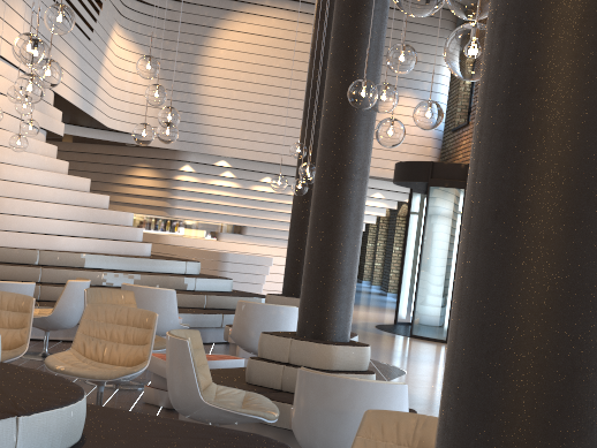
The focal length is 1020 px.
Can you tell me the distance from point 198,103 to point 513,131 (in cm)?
1764

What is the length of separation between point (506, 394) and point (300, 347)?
521cm

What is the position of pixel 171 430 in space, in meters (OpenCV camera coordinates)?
(-0.52, 0.84, 4.11)

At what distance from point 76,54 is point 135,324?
821 cm

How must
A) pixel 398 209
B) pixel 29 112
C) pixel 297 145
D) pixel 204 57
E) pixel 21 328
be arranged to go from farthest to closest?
1. pixel 398 209
2. pixel 204 57
3. pixel 297 145
4. pixel 29 112
5. pixel 21 328

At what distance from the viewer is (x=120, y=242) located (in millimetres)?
12317

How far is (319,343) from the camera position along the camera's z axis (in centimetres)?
669

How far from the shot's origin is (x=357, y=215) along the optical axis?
6945 mm

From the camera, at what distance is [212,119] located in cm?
1905

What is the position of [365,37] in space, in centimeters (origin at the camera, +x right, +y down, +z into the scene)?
(45, -125, 690)

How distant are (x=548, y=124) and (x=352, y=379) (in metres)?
3.38

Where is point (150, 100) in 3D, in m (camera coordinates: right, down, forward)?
(-1.11, -0.92, 7.65)

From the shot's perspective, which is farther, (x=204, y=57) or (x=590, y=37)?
(x=204, y=57)

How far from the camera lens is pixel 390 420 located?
156 inches

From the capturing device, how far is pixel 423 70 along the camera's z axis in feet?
66.0

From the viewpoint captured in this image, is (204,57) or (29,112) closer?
(29,112)

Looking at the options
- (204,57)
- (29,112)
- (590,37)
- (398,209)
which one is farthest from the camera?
(398,209)

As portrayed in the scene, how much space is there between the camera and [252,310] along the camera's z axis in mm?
9075

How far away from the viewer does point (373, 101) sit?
5605 mm

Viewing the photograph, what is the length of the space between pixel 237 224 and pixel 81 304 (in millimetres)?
11010

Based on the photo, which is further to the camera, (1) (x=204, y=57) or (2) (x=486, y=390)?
(1) (x=204, y=57)

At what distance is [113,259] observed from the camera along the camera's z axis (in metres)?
11.9

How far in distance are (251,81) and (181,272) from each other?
288 inches
